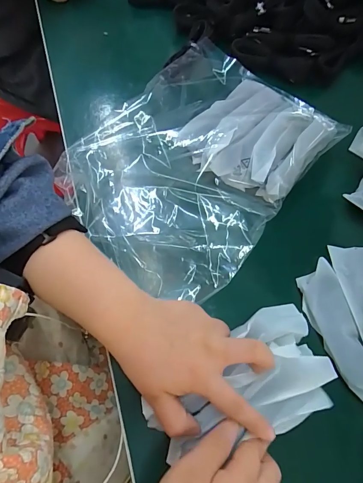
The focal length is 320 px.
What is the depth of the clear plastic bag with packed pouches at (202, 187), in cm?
38.1
